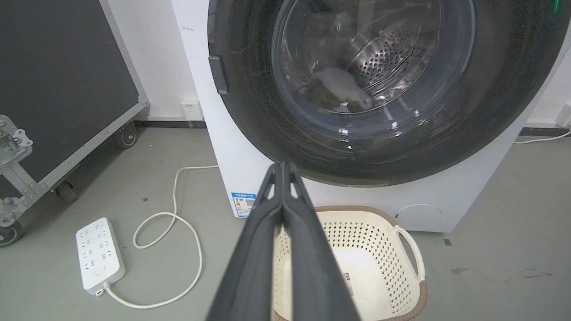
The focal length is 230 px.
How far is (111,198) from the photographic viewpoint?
827 millimetres

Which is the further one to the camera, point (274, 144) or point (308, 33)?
point (274, 144)

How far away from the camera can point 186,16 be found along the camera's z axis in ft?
1.12

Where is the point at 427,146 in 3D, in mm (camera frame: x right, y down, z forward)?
(249, -24, 387)

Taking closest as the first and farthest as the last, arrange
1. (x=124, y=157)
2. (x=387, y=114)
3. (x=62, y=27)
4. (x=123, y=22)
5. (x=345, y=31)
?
(x=345, y=31) < (x=387, y=114) < (x=62, y=27) < (x=123, y=22) < (x=124, y=157)

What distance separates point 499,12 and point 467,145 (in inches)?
7.72

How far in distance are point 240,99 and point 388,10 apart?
0.27m

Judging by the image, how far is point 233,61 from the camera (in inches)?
14.08

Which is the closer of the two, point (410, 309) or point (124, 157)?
point (410, 309)

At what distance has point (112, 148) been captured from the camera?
109.6 cm

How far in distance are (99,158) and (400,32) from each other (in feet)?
4.21

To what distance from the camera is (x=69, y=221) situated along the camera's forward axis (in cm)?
75.5

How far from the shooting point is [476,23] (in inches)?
11.08

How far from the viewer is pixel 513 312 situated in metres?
0.46

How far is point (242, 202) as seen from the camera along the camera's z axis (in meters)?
0.62

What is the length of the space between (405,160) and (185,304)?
0.59 m

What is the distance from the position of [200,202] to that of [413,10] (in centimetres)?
76.1

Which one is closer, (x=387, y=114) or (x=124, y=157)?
(x=387, y=114)

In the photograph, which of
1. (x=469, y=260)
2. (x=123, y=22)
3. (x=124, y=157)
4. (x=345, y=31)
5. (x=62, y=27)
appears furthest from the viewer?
(x=124, y=157)

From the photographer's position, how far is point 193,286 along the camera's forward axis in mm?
562

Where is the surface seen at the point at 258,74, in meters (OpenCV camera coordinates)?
(-0.045, -0.147, 0.378)

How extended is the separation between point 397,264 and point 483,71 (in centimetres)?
39.2

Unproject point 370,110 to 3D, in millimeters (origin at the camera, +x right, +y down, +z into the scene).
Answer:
(165, -96, 430)
